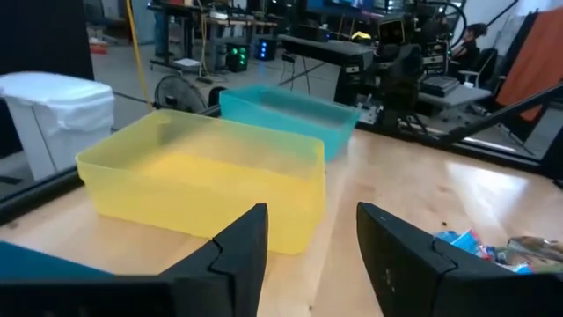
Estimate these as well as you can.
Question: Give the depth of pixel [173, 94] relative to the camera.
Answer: Pixel [173, 94] lies at roughly 1.955 metres from the camera.

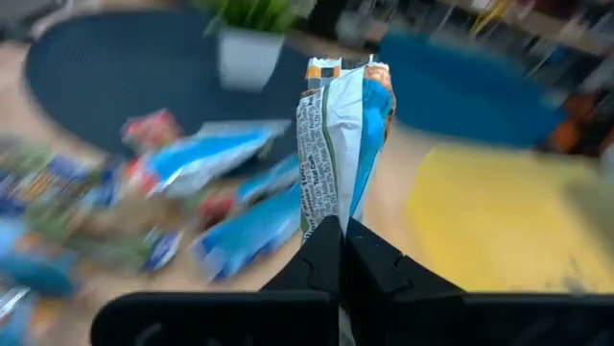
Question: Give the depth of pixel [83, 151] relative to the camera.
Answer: Pixel [83, 151] lies at roughly 0.257 metres from the camera.

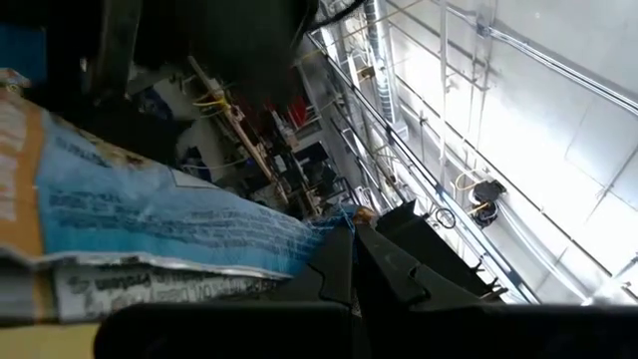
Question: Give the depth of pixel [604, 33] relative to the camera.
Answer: Pixel [604, 33] lies at roughly 2.140 metres from the camera.

